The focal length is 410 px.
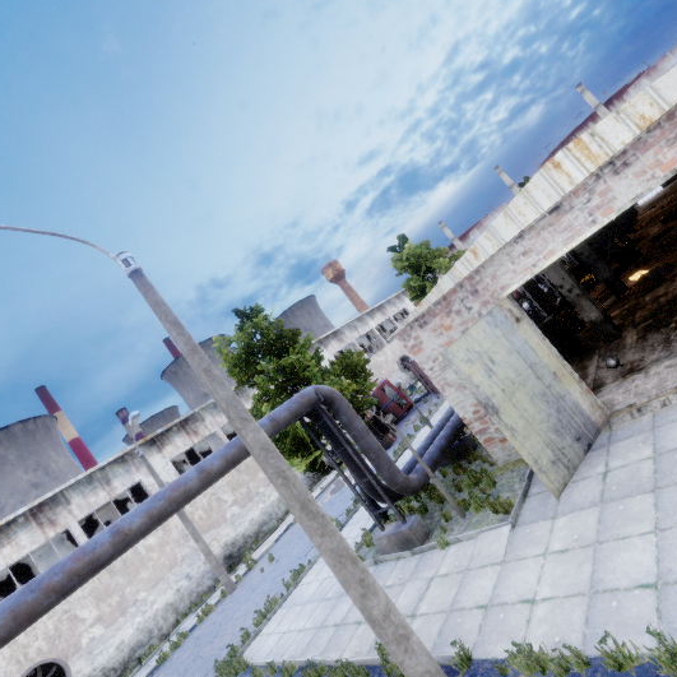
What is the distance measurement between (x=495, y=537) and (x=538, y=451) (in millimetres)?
2129

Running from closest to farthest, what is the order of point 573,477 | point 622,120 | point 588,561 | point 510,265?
point 588,561 → point 622,120 → point 573,477 → point 510,265

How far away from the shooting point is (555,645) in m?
5.88

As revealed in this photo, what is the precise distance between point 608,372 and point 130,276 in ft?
42.6

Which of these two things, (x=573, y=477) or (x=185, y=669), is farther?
(x=185, y=669)

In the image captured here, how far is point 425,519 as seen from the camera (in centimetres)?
1272

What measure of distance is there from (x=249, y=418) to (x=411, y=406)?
2768 cm

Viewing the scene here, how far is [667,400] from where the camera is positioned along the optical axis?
347 inches

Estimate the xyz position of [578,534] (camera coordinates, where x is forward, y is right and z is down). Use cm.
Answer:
(740, 436, 355)

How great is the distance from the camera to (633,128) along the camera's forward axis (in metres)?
7.37

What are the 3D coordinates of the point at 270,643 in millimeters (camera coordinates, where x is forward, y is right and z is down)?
(12977, -2014, 9227)

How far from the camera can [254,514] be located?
29.0 meters

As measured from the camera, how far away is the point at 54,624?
21257mm

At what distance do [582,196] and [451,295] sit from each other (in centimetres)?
385

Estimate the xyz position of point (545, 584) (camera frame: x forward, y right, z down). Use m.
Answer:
(6.98, 3.51, 4.16)

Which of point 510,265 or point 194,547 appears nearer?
point 510,265

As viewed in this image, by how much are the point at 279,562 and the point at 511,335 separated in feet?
54.9

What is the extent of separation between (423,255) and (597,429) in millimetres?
17069

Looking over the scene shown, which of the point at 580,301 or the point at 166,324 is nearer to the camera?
the point at 166,324

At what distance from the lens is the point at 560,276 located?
1420 cm

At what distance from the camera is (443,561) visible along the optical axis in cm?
992

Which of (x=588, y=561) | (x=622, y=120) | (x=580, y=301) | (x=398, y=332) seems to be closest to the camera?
(x=588, y=561)

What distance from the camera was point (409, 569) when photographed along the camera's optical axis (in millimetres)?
10752
